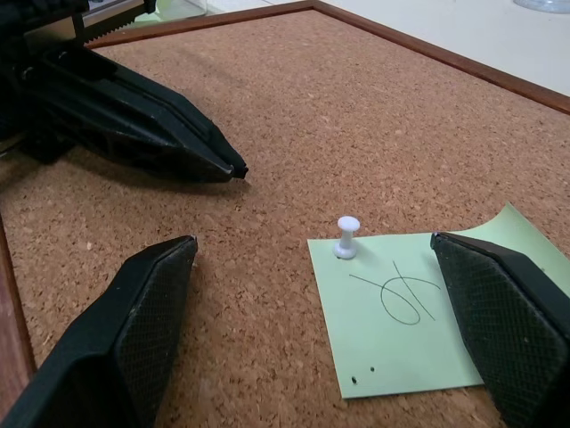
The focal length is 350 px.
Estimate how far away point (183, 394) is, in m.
0.082
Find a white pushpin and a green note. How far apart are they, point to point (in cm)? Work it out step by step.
White pushpin: at (345, 249), depth: about 11.2 cm
Green note: at (394, 336), depth: about 9.4 cm
Gap in the image plane: about 2.4 cm
Depth gap = 11.2 - 9.4 = 1.8 cm
Straight-line distance = sqrt(gap in the image plane^2 + depth gap^2) = sqrt(2.4^2 + 1.8^2) = 3.0 cm
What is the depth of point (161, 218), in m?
0.122
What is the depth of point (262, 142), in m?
0.157
